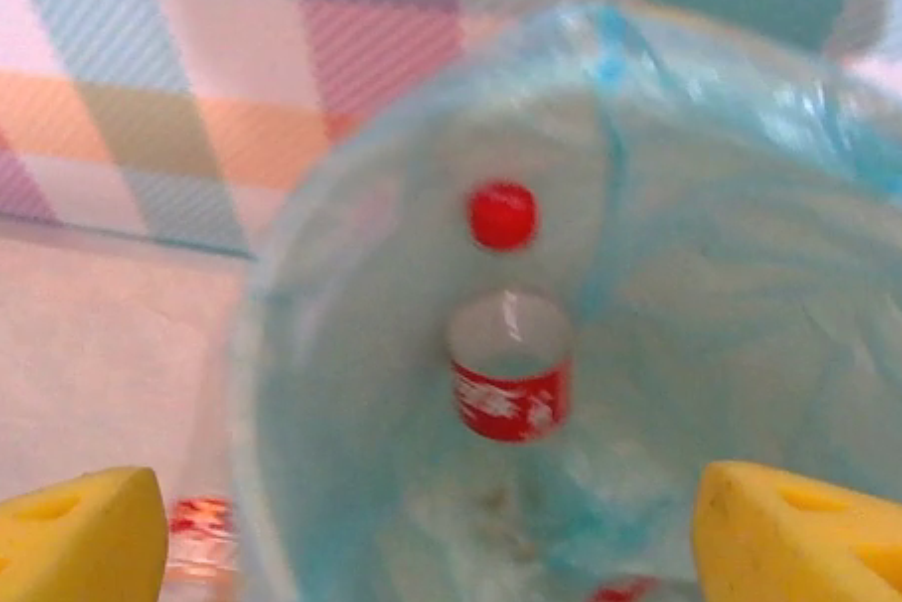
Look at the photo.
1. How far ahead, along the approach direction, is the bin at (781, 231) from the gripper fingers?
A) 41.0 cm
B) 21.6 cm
B)
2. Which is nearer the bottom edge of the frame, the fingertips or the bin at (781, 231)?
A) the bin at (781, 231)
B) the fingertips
B)
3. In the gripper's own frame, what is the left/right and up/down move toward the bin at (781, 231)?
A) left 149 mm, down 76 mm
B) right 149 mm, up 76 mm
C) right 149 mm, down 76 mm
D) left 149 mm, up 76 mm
C)
